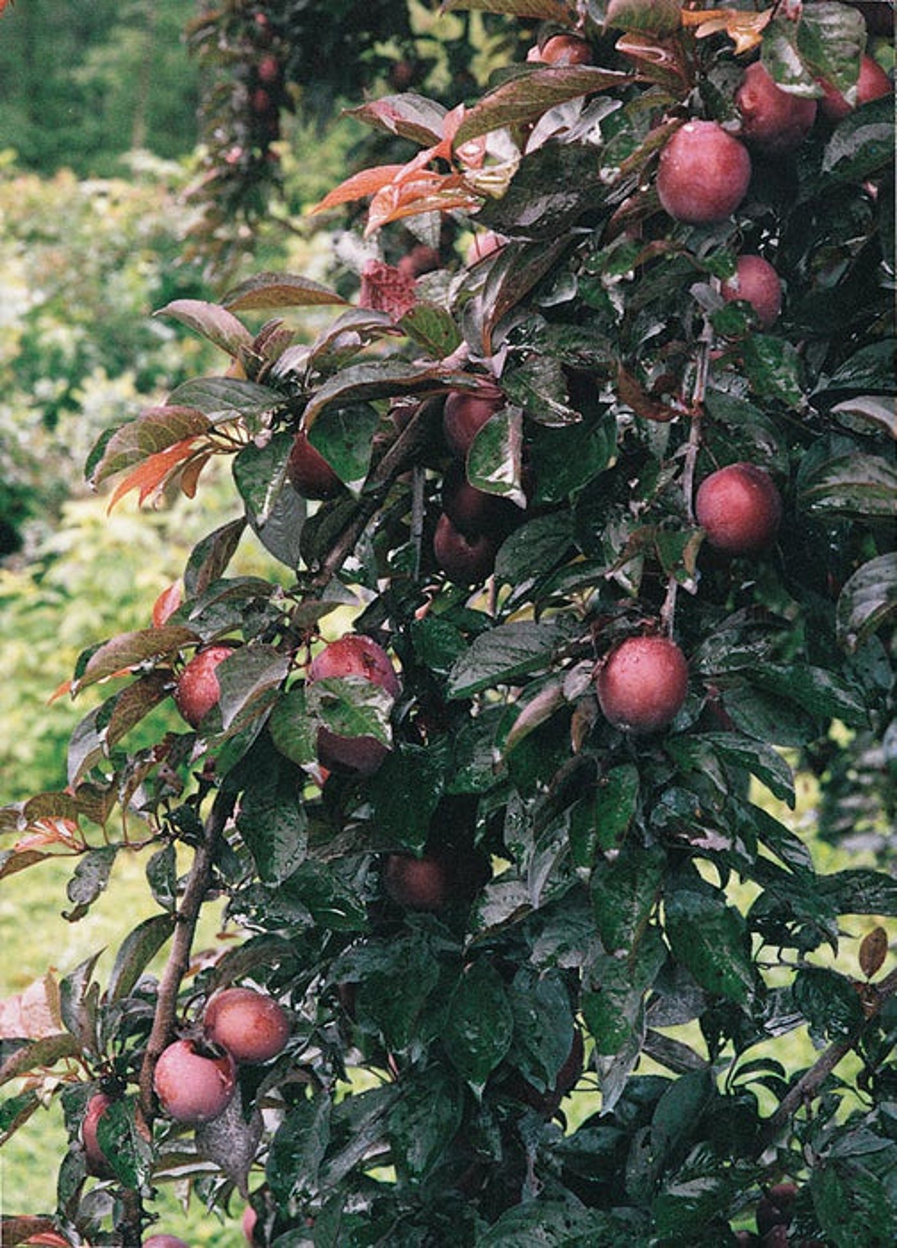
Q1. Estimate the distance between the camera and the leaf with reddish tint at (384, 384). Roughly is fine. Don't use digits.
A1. One thousand twenty-two millimetres

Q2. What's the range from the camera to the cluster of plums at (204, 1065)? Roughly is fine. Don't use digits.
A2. One thousand sixty-nine millimetres

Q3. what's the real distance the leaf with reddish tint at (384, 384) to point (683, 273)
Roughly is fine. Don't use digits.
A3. One hundred forty-six millimetres

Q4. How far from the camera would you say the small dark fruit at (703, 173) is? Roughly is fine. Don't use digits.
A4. Nine hundred seventy-one millimetres

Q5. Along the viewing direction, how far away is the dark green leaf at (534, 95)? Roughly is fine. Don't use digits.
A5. One thousand one millimetres

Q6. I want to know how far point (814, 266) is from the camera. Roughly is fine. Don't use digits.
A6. One thousand sixty-two millimetres

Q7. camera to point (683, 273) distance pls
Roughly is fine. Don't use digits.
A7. One thousand seven millimetres

